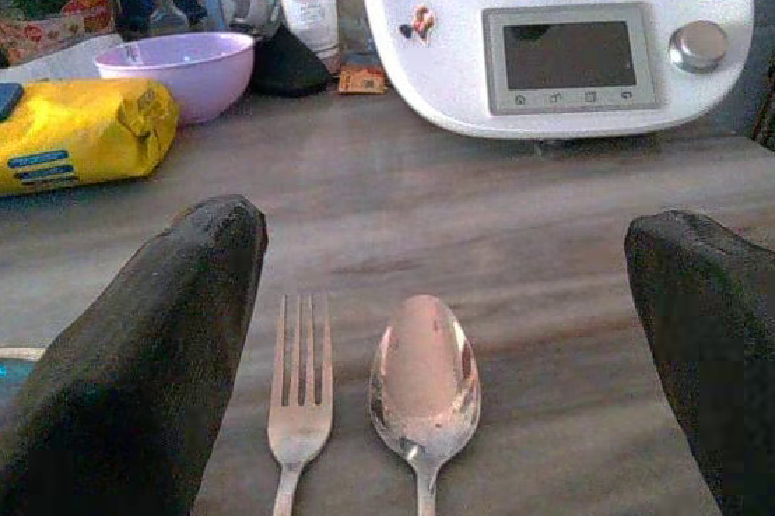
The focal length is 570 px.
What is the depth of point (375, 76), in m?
0.591
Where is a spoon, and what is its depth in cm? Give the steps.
Pixel: (424, 386)
Edge pixels: (370, 417), (479, 417)
Apparent span = 479 - 370 = 109 px
True span: about 3.8 cm
Depth = focal length * true span / apparent span = 570 * 3.8 / 109 = 19.9 cm
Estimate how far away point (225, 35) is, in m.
0.555
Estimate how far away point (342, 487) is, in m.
0.182
